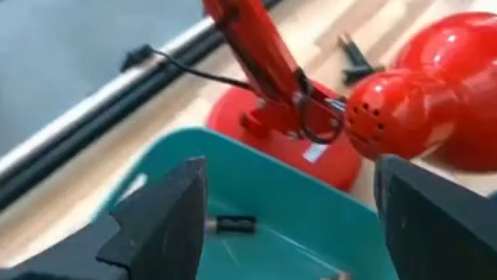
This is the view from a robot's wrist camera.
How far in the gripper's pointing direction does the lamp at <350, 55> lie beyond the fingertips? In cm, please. 40.7 cm
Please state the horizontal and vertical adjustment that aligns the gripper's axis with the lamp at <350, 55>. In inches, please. right 3.7 in; down 2.9 in
